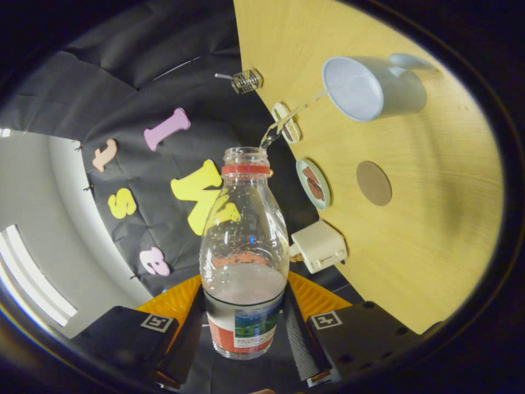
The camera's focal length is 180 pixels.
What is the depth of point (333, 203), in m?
0.524
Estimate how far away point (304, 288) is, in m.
0.103
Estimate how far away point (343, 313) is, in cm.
6.2
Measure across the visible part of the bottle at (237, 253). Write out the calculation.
Real size ≈ 5.5 cm
Opposite edges: (199, 253), (289, 253)
Apparent size = 289 − 199 = 90 px
